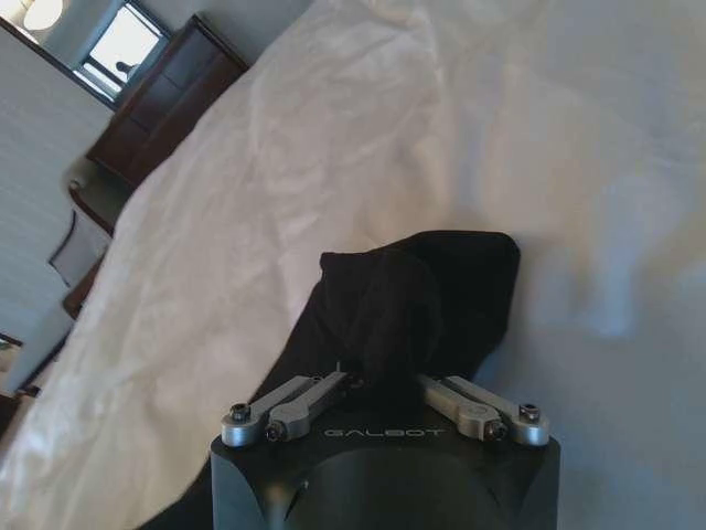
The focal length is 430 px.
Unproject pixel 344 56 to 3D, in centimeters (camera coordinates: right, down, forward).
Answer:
(-0.4, -30.4, 61.5)

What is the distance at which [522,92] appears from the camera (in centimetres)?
27.0

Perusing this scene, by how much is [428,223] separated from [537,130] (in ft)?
0.269

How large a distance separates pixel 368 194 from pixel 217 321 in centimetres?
20.5

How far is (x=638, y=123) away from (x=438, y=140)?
12.5cm

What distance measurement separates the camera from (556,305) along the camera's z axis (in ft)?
0.635

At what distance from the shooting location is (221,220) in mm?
593

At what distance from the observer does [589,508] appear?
14.7 cm

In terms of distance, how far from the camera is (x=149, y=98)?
272.6cm

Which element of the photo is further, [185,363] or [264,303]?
[185,363]

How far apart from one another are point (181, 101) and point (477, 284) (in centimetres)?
301.1

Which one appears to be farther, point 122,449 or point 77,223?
point 77,223

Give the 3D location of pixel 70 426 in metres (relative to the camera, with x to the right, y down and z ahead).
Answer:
(-0.349, 0.198, 0.539)

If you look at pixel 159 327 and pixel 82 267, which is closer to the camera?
pixel 159 327

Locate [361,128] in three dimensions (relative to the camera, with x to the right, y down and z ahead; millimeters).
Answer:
(14, -148, 455)

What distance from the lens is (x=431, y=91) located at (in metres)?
0.395

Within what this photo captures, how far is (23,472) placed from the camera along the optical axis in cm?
60.1

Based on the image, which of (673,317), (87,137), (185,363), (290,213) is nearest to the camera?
(673,317)

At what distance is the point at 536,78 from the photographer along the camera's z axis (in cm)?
26.7

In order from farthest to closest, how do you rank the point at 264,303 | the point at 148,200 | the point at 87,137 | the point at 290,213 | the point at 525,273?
the point at 87,137 → the point at 148,200 → the point at 290,213 → the point at 264,303 → the point at 525,273

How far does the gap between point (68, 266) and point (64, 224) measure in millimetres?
348

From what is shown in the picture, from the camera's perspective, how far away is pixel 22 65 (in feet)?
9.405

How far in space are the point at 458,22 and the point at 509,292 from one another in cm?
33.3
